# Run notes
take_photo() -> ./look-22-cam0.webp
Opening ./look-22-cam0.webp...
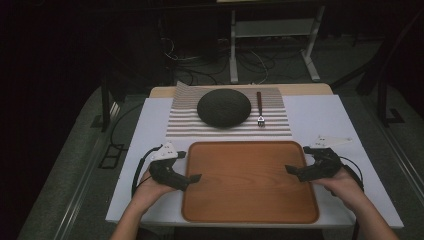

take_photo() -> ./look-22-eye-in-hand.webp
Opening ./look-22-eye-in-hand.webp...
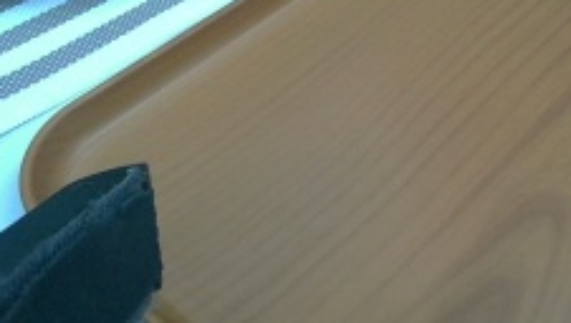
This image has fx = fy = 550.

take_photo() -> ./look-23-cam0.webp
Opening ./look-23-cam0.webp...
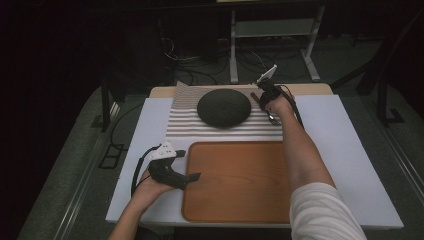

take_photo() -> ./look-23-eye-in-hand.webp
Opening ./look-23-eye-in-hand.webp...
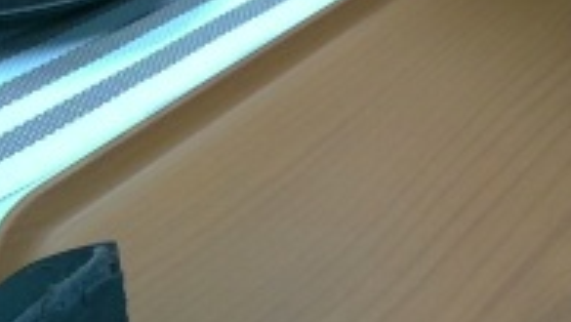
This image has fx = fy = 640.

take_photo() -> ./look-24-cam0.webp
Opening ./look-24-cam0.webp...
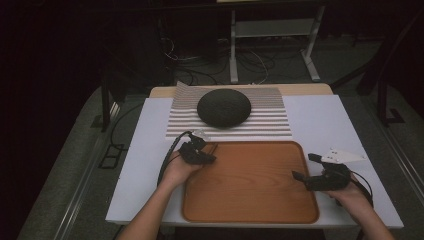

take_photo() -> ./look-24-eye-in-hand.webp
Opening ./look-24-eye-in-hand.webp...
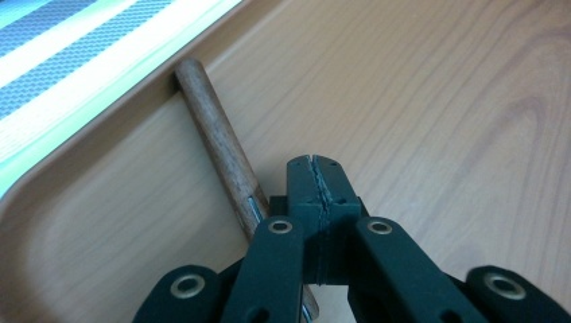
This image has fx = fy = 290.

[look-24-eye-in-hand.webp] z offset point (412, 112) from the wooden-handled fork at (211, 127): 1.3 inches.
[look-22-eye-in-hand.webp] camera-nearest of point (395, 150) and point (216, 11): Point (395, 150).
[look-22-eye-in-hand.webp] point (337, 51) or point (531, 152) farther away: Point (337, 51).
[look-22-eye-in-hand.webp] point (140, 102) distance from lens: 7.9 inches.
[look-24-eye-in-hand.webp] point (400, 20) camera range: 6.1 inches.
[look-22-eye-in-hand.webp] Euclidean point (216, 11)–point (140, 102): 1.9 inches.
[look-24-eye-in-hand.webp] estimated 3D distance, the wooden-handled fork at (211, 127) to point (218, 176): 0.7 inches.
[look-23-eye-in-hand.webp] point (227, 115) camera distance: 8.9 inches.
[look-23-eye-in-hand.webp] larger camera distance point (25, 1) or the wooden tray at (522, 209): Point (25, 1).
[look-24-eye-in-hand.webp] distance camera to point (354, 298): 2.9 inches.
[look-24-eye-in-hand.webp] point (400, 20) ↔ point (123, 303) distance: 7.0 inches.
